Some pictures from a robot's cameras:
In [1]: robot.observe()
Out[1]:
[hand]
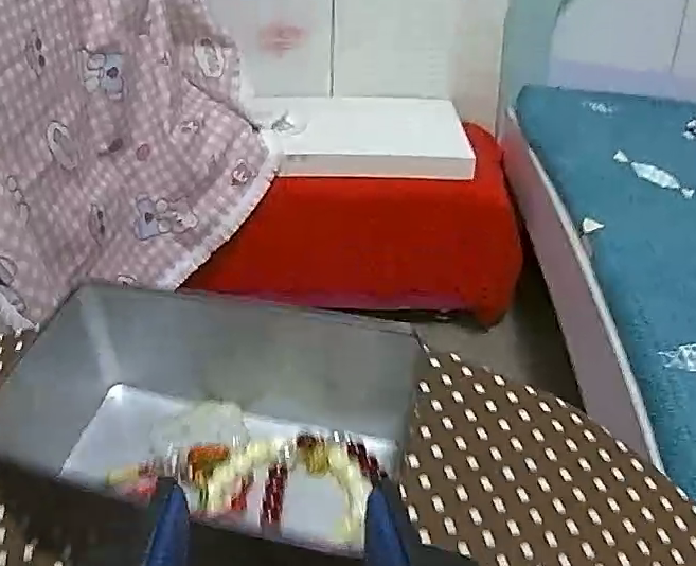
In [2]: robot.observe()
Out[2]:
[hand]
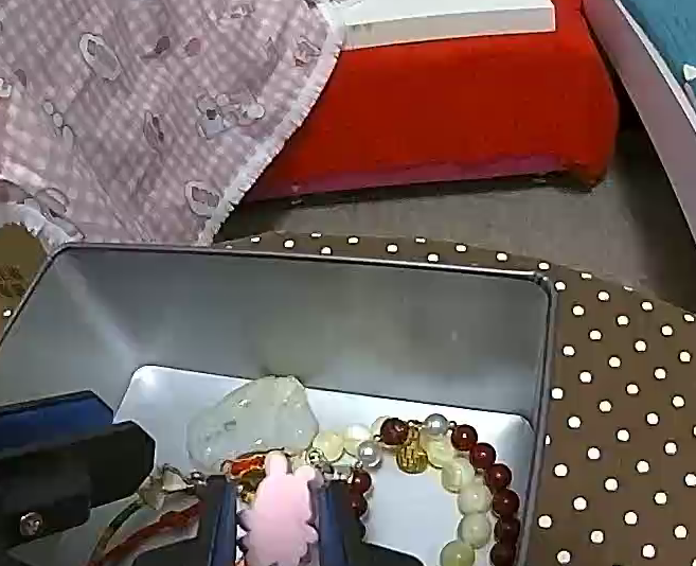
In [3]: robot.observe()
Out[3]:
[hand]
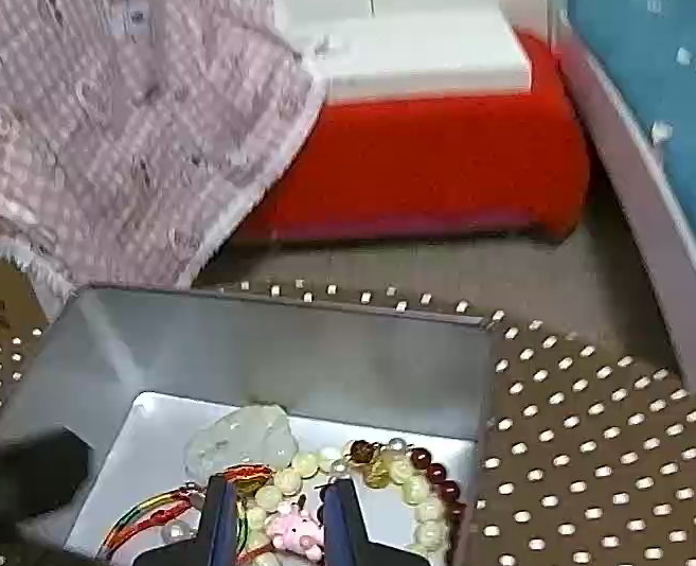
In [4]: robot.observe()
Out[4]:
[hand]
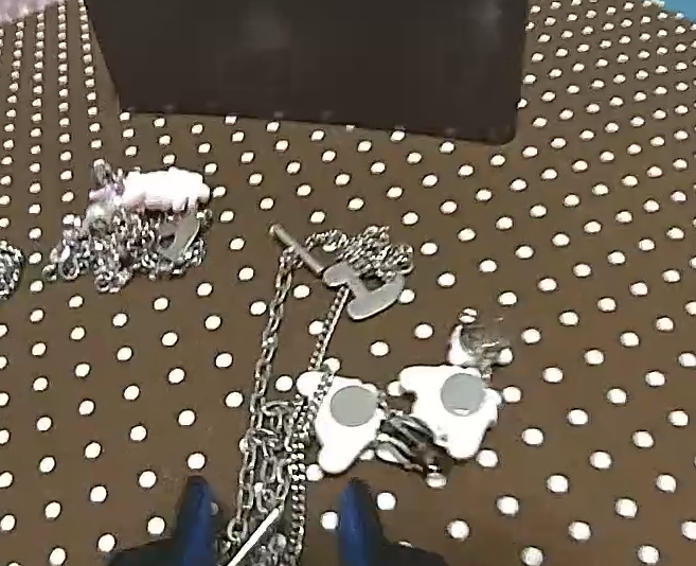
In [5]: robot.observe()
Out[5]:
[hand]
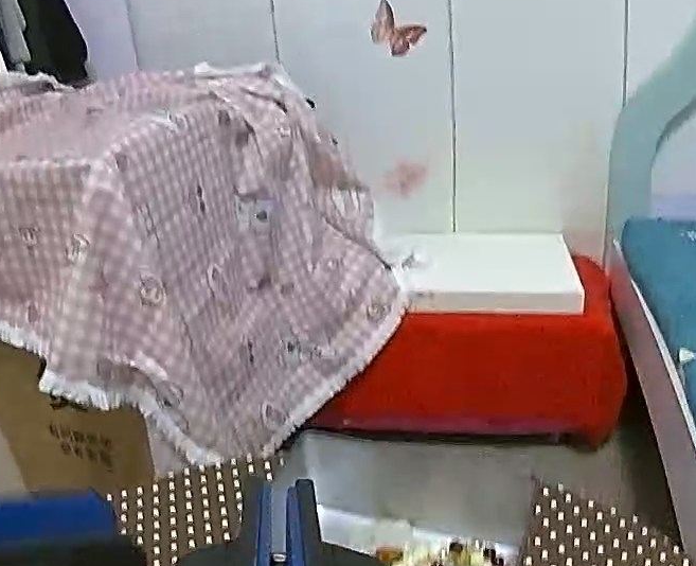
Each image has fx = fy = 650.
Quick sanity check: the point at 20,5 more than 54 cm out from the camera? Yes
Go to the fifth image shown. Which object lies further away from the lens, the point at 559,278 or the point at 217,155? point at 559,278
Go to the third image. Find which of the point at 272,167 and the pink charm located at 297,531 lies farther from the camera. point at 272,167
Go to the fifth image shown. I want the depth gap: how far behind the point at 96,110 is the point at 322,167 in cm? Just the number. 22.2
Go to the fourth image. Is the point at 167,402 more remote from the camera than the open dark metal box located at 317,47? No
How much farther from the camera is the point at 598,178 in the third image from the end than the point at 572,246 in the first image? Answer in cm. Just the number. 37.2
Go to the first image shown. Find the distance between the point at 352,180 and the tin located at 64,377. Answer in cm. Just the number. 98.4
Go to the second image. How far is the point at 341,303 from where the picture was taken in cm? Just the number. 17.3
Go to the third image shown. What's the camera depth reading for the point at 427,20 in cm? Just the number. 126.7
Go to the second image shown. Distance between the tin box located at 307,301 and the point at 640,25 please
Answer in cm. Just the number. 98.3
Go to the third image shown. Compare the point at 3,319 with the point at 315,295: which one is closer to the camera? point at 315,295
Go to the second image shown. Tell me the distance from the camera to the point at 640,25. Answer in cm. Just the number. 92.0
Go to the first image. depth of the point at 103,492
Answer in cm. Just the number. 17.8
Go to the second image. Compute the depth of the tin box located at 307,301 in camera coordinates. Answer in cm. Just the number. 17.6
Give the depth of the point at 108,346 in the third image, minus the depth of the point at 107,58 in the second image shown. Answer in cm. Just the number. -59.6
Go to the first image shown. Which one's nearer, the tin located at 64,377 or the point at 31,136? tin located at 64,377
